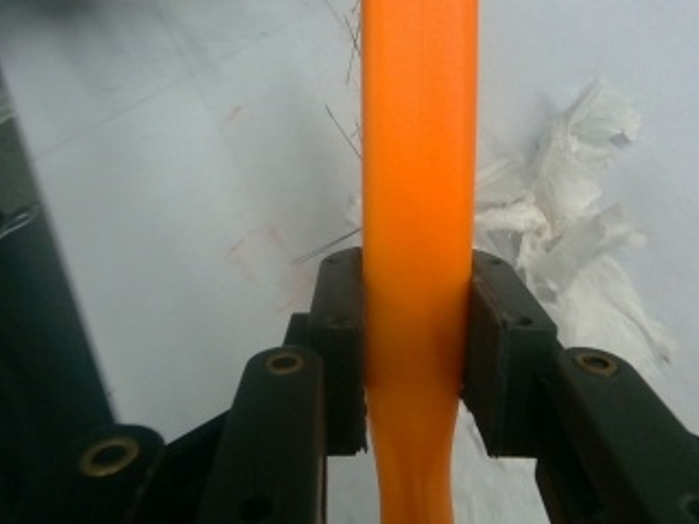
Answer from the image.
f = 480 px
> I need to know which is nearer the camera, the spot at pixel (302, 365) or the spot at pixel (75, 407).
the spot at pixel (302, 365)
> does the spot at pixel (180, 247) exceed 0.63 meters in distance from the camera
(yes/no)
no
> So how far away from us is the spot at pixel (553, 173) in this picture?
about 0.23 meters
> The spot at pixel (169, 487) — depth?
about 0.06 meters
